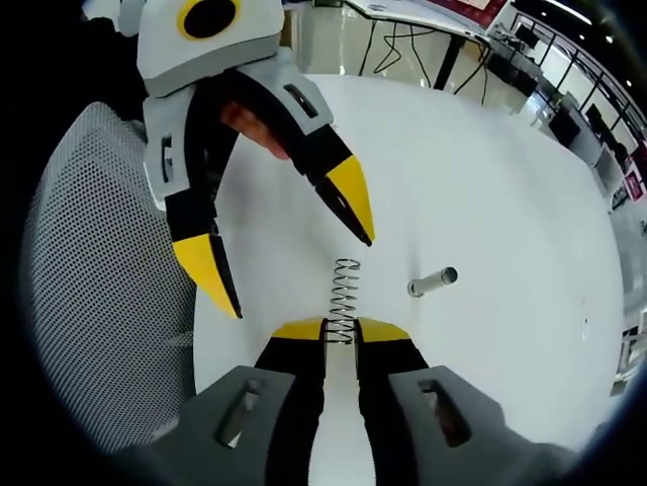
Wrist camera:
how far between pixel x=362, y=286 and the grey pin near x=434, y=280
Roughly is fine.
63 mm
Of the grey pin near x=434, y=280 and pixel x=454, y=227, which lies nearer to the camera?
the grey pin near x=434, y=280
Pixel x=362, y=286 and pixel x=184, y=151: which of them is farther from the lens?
pixel x=362, y=286
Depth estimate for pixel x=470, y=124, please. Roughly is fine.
304 mm
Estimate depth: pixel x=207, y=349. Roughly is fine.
143 mm
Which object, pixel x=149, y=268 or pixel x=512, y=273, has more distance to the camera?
pixel x=512, y=273
